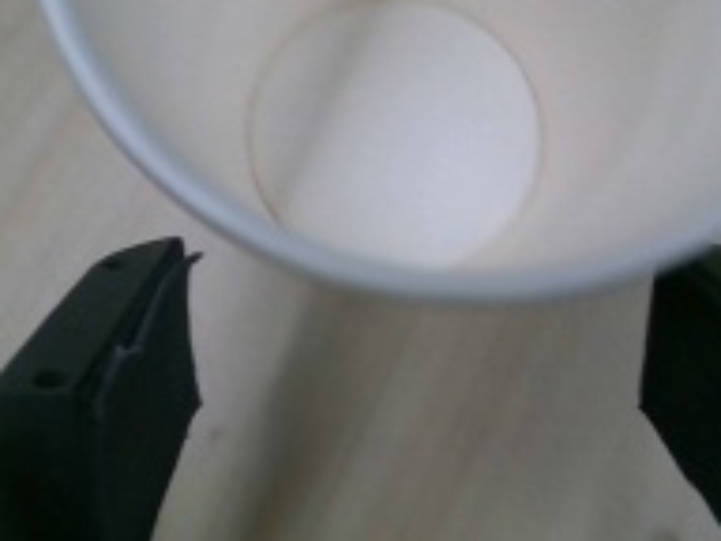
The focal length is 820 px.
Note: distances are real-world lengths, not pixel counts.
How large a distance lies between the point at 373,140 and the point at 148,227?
4.7 centimetres

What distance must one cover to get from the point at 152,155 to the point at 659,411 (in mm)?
68

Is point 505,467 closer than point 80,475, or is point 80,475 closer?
point 80,475

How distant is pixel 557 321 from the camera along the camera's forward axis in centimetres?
15.9

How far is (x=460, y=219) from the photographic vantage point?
161 mm

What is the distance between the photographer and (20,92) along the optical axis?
16.0cm

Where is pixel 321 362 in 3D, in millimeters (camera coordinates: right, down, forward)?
(-8, 17, 156)

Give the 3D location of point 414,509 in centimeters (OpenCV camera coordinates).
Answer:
(1.0, 4.4, 15.3)

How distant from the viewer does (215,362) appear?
0.155m

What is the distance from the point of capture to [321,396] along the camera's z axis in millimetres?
155

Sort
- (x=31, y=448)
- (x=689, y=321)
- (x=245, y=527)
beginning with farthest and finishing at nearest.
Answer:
(x=245, y=527)
(x=689, y=321)
(x=31, y=448)

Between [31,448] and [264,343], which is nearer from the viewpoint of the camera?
[31,448]

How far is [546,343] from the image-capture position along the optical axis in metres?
0.158

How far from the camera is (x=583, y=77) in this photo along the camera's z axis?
0.143 meters

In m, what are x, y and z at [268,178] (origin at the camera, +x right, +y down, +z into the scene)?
(-0.018, -0.018, 0.160)

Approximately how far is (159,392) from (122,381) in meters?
0.012

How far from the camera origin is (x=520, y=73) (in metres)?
0.165

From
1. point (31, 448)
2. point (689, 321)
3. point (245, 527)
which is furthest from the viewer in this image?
point (245, 527)

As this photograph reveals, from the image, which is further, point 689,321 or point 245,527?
point 245,527

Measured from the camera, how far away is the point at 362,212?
0.160m

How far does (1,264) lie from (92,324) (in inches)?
3.52

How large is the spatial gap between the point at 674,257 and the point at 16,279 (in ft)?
0.424

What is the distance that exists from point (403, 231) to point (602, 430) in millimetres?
53
